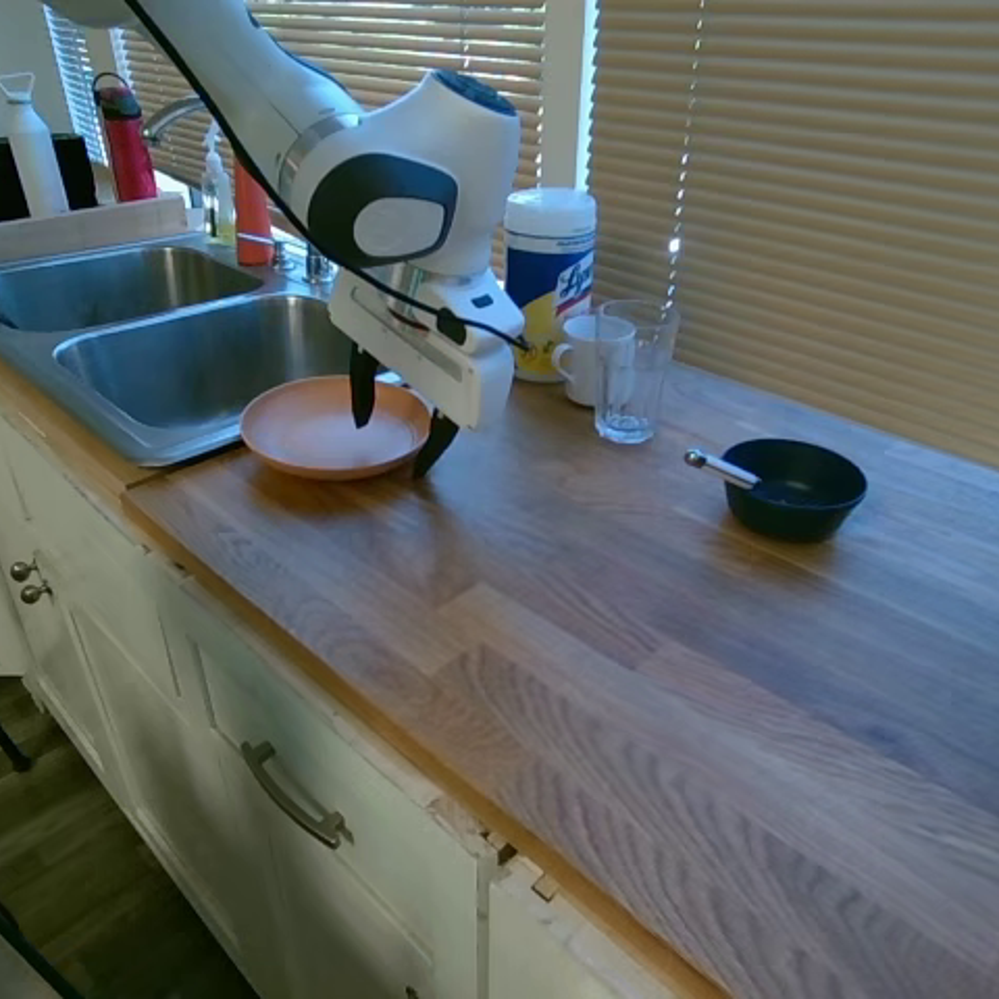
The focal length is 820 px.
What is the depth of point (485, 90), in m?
0.567
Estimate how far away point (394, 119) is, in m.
0.547
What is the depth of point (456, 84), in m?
0.556
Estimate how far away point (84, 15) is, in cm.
39.9
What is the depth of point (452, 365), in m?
0.683
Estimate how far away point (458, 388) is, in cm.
68.4
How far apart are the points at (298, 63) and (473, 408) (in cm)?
28.2
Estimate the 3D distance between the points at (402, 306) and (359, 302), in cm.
8.8
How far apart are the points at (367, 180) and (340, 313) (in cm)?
23.4
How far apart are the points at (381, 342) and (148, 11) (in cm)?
33.9
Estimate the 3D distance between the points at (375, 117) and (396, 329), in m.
0.196
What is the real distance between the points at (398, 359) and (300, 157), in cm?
21.1
